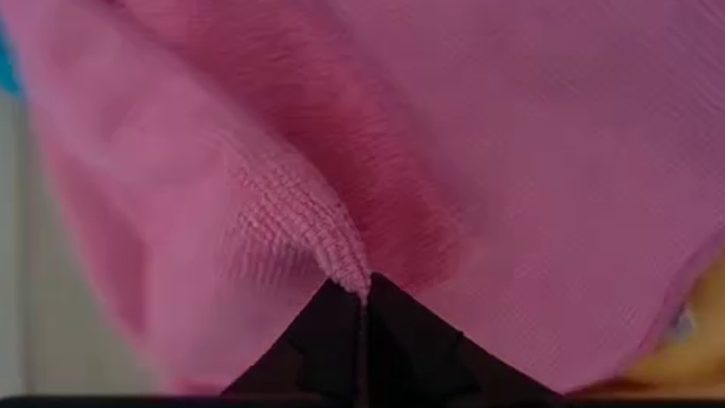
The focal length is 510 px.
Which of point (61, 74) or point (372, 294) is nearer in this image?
point (372, 294)

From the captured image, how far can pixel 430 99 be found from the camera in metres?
0.145

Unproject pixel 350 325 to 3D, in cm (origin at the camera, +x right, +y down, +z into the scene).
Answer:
(-0.2, 1.9, 7.9)

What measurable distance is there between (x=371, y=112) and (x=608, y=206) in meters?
0.070

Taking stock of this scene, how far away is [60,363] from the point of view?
0.191 meters

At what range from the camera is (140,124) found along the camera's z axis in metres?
0.124

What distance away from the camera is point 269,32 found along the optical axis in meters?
0.135

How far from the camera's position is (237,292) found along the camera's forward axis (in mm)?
119

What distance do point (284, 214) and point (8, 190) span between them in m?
0.146

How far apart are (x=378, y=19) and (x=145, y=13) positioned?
63 millimetres

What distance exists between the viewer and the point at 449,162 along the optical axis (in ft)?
0.485

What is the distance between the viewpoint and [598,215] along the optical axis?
14.7 cm

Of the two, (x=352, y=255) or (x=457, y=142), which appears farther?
(x=457, y=142)

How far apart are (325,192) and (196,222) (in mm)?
35

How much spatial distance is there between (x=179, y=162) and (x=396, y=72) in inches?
2.54

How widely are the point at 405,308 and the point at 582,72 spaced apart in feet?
0.300

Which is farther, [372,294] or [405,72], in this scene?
[405,72]

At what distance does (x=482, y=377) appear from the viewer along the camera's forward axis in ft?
0.210

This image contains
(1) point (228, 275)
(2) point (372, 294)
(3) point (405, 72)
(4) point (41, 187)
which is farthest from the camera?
(4) point (41, 187)

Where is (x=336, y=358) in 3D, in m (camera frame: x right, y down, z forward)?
(-0.004, 0.021, 0.068)

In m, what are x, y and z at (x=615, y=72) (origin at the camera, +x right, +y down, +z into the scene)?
(0.066, -0.034, 0.140)

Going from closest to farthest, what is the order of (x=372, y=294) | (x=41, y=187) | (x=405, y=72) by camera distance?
(x=372, y=294), (x=405, y=72), (x=41, y=187)

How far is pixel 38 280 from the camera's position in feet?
0.620
